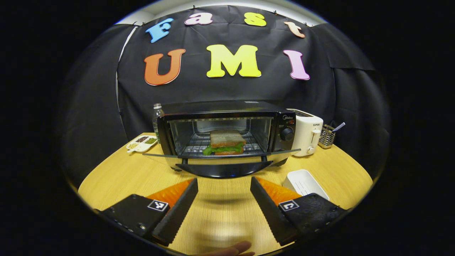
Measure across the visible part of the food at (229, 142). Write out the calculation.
Actual span ≈ 9.9 cm
Endpoints: (210, 142), (245, 142)
Span in the image = 245 - 210 = 35 px
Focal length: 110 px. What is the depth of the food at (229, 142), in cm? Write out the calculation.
Depth = focal length * actual span / span in the image = 110 * 9.9 / 35 = 31.1 cm
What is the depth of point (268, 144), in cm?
26.6
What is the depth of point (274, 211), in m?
0.062
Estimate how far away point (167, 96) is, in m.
0.597
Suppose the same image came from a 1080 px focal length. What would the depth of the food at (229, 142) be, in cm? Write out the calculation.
Depth = focal length * actual span / span in the image = 1080 * 9.9 / 35 = 305.5 cm
